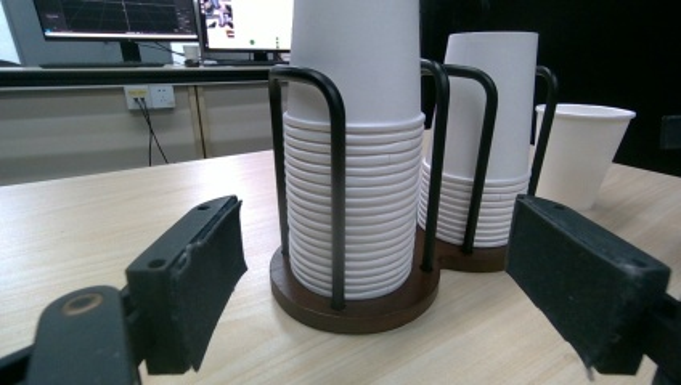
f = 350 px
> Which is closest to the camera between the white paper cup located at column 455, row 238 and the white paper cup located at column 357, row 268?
The white paper cup located at column 357, row 268 sits closer.
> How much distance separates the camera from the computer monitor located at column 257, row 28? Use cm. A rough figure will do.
Maybe 174 centimeters.
